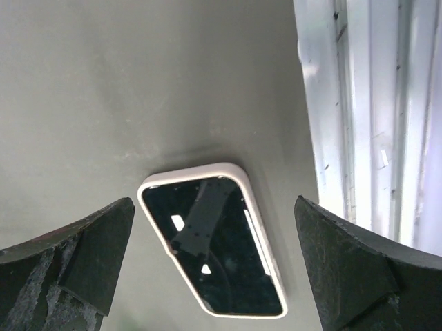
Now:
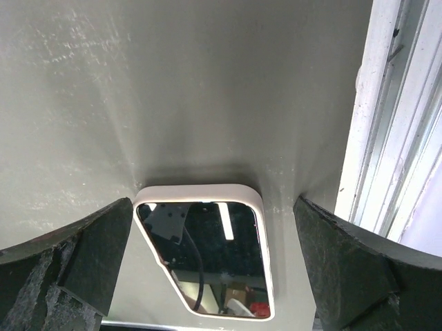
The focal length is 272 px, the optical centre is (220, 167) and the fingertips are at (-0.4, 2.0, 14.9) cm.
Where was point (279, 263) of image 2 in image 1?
[280, 247]
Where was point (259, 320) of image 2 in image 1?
[273, 317]
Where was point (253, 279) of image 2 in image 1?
[254, 264]
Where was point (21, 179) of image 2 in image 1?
[55, 181]
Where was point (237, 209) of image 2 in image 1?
[227, 186]
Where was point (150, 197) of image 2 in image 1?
[152, 182]
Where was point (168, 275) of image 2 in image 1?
[178, 267]
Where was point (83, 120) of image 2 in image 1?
[96, 120]
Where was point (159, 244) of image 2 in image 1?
[165, 231]
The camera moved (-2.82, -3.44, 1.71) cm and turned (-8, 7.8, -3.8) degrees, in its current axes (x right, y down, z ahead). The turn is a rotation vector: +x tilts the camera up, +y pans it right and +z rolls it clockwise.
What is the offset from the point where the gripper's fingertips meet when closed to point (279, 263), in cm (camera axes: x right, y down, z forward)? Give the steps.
In image 1: (280, 247)
Lens distortion: small
Without the rotation = (280, 247) rotated by (8, -7.8, 3.8) degrees = (237, 208)
Disparity in y = 208 - 263 = -55 px
Pixels from centre = 208 - 167 = 41 px
Depth = (focal length * move down - pixels from centre * move ahead) / disparity = (272 * (-3.44) - 41 * 1.71) / (-55) = (-935.68 - 70.11) / (-55) = -1005.79 / (-55) = 18.3 cm
Right of the camera = (x - centre x) * depth / focal length = (279 - 220) * 18.3 / 272 = 4.0 cm
Down from the camera = (y - centre y) * depth / focal length = (263 - 167) * 18.3 / 272 = 6.5 cm
Offset = (right, down, depth) - fingertips = (4.0, 6.5, 18.3) - (-0.4, 2.0, 14.9) = (4.4, 4.5, 3.4) cm
Between the fingers? no
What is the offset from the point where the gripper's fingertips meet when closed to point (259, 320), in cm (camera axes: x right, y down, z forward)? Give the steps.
In image 1: (273, 317)
Lens distortion: small
Without the rotation = (273, 317) rotated by (8, -7.8, 3.8) degrees = (225, 271)
Disparity in y = 271 - 320 = -49 px
Pixels from centre = 271 - 167 = 104 px
Depth = (focal length * move down - pixels from centre * move ahead) / disparity = (272 * (-3.44) - 104 * 1.71) / (-49) = (-935.68 - 177.84) / (-49) = -1113.52 / (-49) = 22.7 cm
Right of the camera = (x - centre x) * depth / focal length = (259 - 220) * 22.7 / 272 = 3.3 cm
Down from the camera = (y - centre y) * depth / focal length = (320 - 167) * 22.7 / 272 = 12.8 cm
Offset = (right, down, depth) - fingertips = (3.3, 12.8, 22.7) - (-0.4, 2.0, 14.9) = (3.7, 10.8, 7.8) cm
Between the fingers? no
